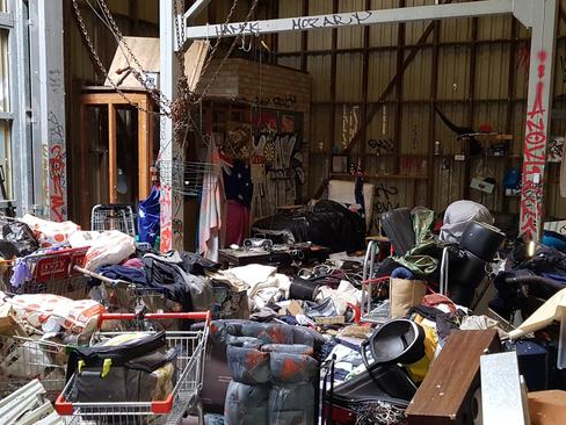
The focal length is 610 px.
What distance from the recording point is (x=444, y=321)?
14.0ft

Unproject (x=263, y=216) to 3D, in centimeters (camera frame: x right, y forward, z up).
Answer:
(-38, 1201, -8)

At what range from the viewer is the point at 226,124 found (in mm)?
10647

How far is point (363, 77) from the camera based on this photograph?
44.8ft

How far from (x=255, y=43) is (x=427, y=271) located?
317 inches

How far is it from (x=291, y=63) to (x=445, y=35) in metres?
3.76

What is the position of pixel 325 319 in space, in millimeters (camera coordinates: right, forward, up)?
(427, 6165, -1083)

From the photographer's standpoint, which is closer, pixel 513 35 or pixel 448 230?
pixel 448 230

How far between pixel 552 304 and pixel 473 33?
377 inches

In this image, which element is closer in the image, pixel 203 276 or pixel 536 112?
pixel 203 276

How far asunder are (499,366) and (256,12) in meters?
12.7

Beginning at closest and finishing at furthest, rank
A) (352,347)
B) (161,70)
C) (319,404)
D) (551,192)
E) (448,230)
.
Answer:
1. (319,404)
2. (352,347)
3. (448,230)
4. (161,70)
5. (551,192)

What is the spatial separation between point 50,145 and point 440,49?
27.0 feet

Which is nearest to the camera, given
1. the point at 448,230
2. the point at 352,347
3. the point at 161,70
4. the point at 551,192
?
the point at 352,347

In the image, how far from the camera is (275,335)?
3.65 meters

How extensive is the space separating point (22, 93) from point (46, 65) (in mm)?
482

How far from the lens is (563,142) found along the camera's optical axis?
1106cm

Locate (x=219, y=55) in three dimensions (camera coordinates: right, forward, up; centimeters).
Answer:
(-117, 1133, 292)

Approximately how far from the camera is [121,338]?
3063 millimetres

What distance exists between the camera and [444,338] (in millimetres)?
4029

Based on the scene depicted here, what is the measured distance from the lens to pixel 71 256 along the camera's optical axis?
513 cm

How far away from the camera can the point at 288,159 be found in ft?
43.3
